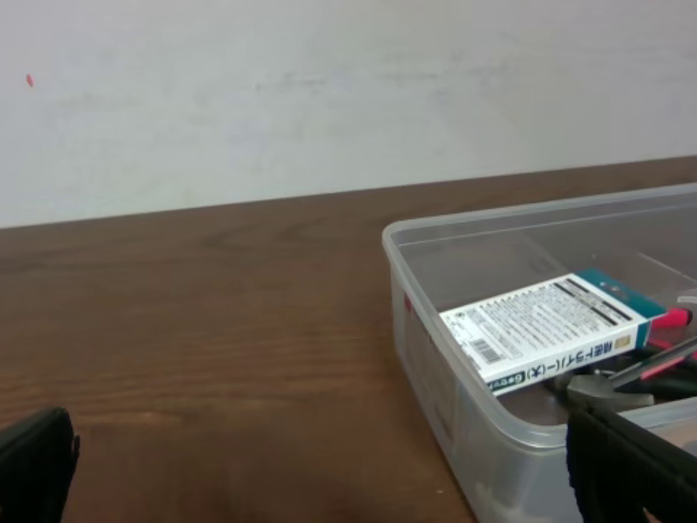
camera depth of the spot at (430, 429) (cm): 30.2
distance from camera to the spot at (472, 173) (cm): 63.9
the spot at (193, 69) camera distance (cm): 49.5
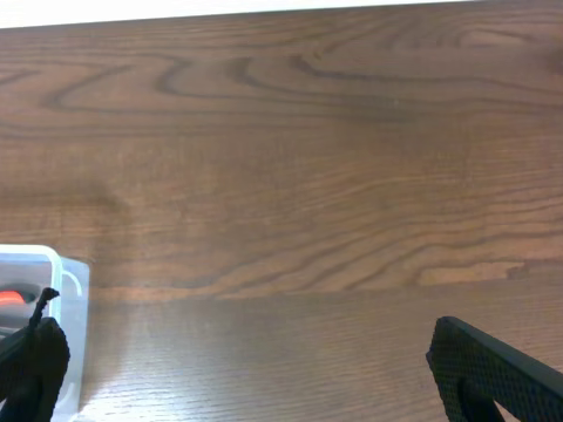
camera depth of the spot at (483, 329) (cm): 43.2
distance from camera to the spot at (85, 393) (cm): 38.2
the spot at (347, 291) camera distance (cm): 42.7
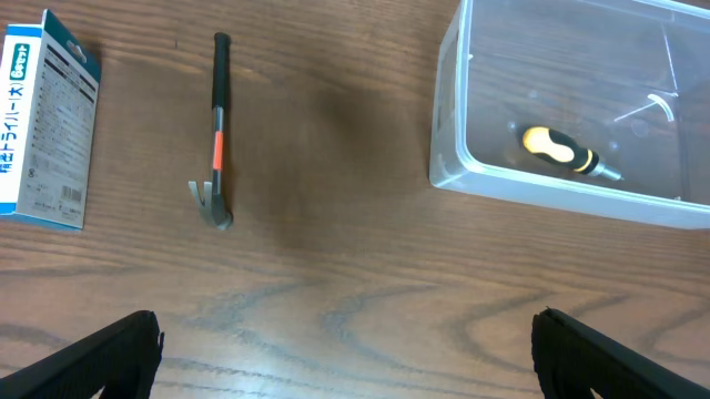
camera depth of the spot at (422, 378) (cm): 31.0
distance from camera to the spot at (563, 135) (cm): 35.3
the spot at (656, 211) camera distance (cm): 30.2
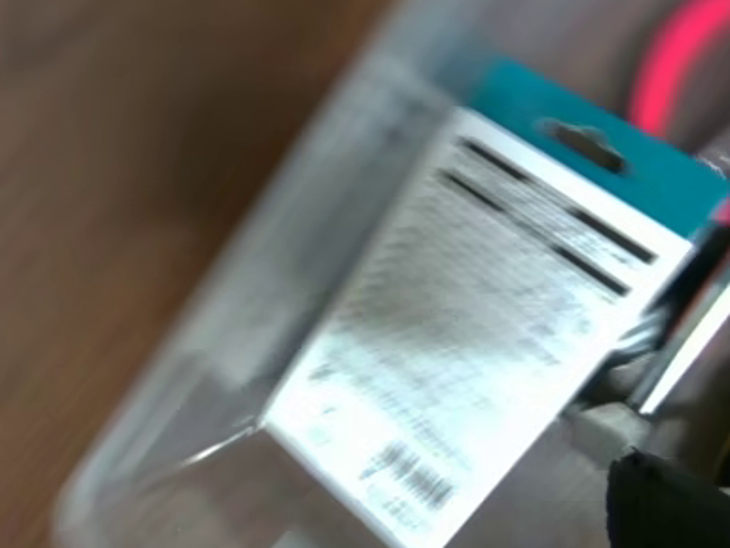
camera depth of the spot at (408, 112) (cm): 24.6
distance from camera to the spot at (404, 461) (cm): 20.5
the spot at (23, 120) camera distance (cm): 29.4
